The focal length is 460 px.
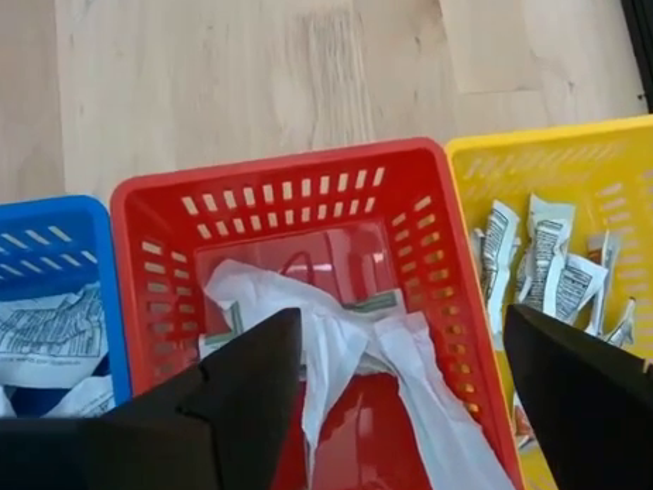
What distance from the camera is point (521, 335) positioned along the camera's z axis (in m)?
0.093

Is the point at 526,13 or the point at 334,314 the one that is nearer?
the point at 334,314

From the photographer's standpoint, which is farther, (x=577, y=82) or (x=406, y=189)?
(x=577, y=82)

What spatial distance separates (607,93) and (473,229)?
0.119 m

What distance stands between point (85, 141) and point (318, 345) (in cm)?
13.6

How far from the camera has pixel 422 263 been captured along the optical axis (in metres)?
0.181

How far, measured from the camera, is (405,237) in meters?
0.194

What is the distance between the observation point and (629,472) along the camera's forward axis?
6.1cm

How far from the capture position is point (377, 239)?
208mm

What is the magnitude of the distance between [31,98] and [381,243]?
167mm

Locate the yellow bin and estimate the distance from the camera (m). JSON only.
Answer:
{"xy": [609, 174], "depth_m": 0.205}

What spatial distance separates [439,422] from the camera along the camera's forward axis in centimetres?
15.7

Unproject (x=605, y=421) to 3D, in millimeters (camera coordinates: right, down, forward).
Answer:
(42, 27, 66)

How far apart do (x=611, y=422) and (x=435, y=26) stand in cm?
22.4

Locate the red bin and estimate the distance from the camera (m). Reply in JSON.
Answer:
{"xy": [278, 201], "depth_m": 0.177}

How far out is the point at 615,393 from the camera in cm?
6.4

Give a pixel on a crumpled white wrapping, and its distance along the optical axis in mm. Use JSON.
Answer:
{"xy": [329, 343], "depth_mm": 180}

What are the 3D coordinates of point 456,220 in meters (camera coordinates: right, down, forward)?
(0.045, -0.008, 0.156)

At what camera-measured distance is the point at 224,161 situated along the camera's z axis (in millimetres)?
212
